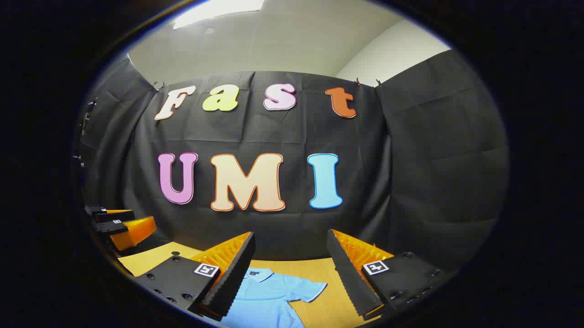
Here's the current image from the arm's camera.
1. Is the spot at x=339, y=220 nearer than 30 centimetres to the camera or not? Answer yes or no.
no
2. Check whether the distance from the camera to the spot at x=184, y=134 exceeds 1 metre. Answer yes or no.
no
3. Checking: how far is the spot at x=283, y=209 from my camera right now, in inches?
Close to 25.5 inches.
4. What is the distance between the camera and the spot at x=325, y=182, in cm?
I'd say 71.2 centimetres.
